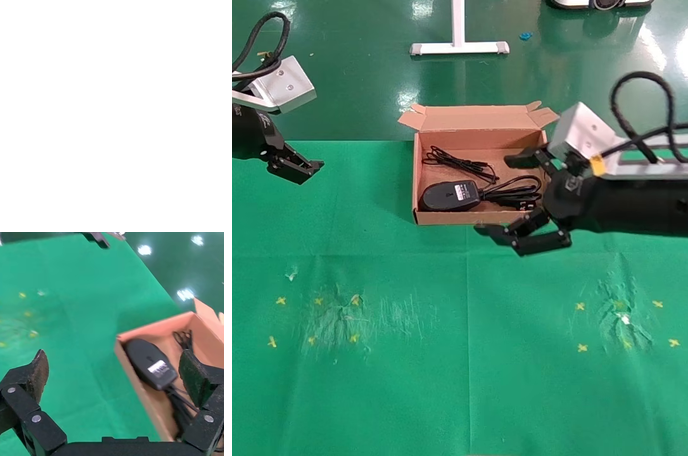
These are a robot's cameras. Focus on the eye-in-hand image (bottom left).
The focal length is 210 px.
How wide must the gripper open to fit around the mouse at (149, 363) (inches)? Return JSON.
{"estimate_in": 2.2}
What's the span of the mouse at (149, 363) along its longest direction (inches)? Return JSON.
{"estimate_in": 3.9}
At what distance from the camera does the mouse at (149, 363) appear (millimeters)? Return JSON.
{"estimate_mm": 346}
